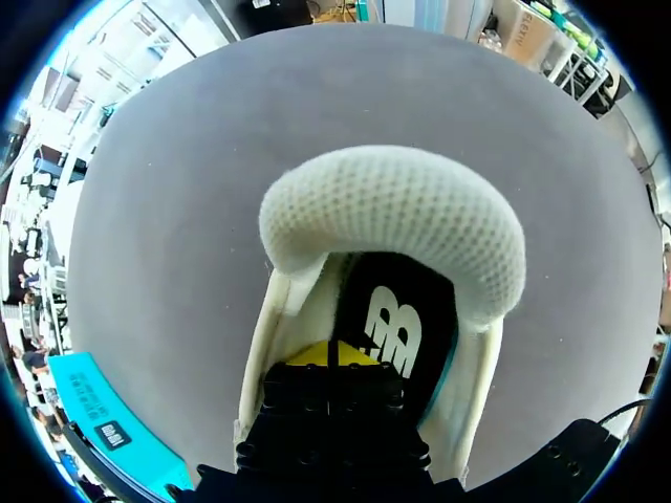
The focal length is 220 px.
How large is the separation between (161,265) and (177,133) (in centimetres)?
16.5

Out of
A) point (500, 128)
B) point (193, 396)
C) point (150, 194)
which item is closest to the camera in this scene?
point (500, 128)

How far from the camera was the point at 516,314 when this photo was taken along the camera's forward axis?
0.385ft

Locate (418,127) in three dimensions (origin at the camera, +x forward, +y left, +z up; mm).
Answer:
(144, -67, 102)

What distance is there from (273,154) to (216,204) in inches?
2.51

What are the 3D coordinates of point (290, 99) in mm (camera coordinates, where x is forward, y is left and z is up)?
(166, 40, 147)

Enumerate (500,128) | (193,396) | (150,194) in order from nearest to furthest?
(500,128)
(193,396)
(150,194)

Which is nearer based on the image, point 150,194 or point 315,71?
point 315,71

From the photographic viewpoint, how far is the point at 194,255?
0.166 metres

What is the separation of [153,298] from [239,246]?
0.129m

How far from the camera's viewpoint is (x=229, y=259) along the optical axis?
0.159 m

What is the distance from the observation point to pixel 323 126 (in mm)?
157

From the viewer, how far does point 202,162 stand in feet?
0.578

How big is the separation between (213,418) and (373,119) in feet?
1.001

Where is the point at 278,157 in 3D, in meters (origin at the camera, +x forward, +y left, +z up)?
(0.160, 0.044, 0.079)

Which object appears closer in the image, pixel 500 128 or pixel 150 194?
pixel 500 128

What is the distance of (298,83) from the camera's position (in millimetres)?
168

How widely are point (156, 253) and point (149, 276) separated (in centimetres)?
2.8

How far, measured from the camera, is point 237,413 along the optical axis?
0.476ft

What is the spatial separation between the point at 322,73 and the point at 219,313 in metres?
0.241

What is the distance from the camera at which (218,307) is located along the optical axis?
0.157 m

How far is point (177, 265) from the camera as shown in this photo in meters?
0.169

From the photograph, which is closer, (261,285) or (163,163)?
(261,285)
